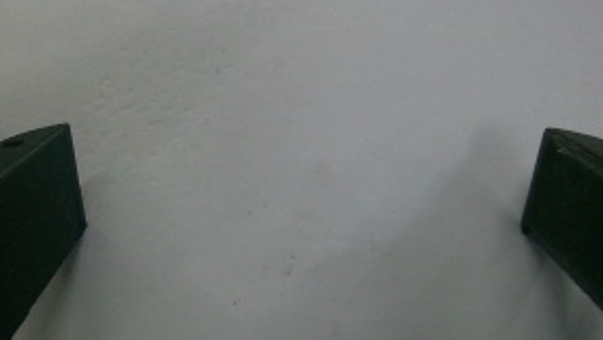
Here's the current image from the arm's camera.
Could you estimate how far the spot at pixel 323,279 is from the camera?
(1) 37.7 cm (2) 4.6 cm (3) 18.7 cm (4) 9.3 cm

(4)

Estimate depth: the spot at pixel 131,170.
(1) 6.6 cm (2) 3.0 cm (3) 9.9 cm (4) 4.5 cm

(3)

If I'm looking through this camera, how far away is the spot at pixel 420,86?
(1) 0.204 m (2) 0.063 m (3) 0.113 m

(3)

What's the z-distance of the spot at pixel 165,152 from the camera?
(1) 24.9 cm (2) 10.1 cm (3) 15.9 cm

(2)

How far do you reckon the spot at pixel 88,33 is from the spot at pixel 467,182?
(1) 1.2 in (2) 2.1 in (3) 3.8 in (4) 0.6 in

(3)

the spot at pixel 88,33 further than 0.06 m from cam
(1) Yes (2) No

(1)

